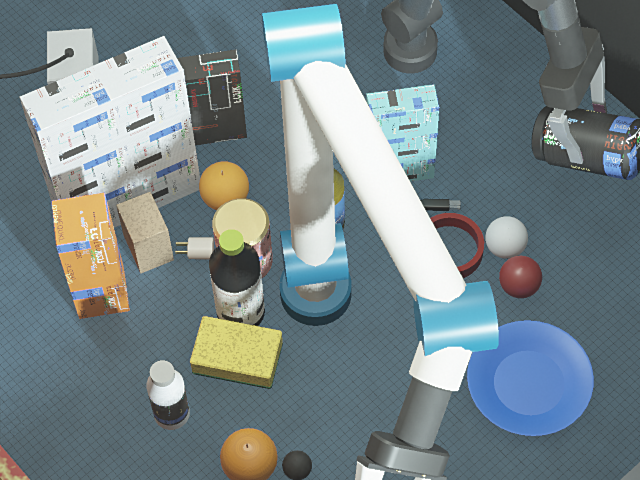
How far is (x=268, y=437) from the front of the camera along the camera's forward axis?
87.45 inches

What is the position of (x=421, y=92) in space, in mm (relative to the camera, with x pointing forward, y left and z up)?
(2304, -132, 191)

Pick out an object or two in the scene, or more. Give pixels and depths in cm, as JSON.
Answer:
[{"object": "plate", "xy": [531, 379], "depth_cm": 230.1}, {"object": "jar", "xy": [595, 142], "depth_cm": 225.5}]

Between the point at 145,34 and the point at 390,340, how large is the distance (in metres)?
0.603

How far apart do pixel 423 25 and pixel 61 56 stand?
50.2 cm

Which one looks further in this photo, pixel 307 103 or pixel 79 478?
pixel 79 478

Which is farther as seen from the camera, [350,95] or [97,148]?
[97,148]

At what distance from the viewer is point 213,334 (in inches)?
90.72

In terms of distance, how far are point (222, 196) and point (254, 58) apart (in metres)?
0.266

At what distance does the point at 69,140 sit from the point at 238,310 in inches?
12.16

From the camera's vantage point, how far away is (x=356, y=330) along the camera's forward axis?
234.4cm

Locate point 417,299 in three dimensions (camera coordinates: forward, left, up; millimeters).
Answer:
(1864, -102, -63)

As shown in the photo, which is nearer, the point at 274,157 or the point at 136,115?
the point at 136,115

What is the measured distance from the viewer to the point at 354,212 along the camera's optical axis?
7.969 ft

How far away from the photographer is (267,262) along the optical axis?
235.9 centimetres

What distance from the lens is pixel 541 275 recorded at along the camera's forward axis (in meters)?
2.334

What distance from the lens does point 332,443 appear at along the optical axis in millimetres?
2268

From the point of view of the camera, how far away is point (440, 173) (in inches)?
96.69
